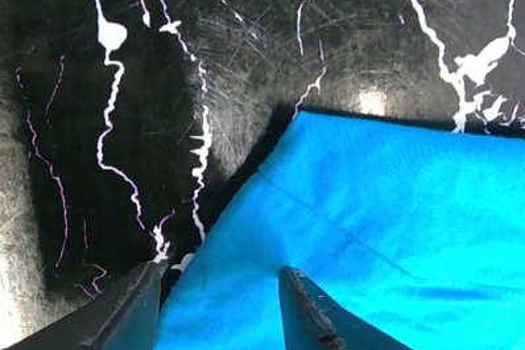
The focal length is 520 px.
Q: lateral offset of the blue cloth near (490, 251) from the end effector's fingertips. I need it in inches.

3.3 right

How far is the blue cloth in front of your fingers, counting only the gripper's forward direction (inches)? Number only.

0.4

